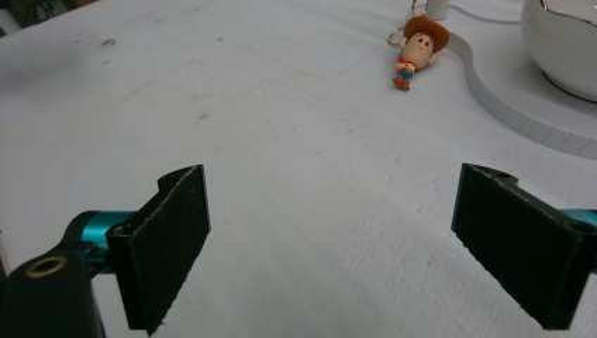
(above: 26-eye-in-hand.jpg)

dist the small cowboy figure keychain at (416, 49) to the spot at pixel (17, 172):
346 millimeters
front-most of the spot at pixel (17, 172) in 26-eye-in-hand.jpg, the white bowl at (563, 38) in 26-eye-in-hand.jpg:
The white bowl at (563, 38) in 26-eye-in-hand.jpg
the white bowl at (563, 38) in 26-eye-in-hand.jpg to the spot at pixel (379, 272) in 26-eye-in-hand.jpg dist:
181 millimeters
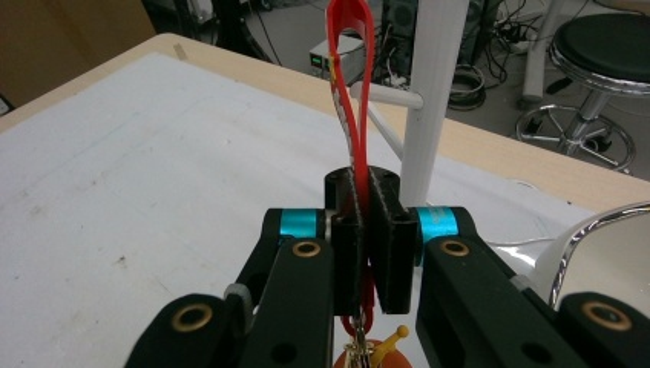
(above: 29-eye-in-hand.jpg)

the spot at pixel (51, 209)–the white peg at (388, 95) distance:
355 millimeters
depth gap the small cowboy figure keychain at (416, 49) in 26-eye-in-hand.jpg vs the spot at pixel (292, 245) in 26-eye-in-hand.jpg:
86 millimeters
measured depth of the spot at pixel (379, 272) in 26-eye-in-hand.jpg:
160 millimeters
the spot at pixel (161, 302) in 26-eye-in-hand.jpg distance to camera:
72 millimeters
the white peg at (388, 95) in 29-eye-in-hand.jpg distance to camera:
141 millimeters
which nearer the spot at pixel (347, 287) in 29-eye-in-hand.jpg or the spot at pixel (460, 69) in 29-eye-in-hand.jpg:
The spot at pixel (347, 287) in 29-eye-in-hand.jpg
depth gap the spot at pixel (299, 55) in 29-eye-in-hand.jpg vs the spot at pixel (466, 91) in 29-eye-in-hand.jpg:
306 millimeters
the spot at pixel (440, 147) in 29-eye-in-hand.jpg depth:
351 millimeters
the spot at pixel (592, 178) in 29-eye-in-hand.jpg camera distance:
307 millimeters
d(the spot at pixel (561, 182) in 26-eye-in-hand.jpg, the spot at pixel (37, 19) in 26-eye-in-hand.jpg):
2531 millimeters
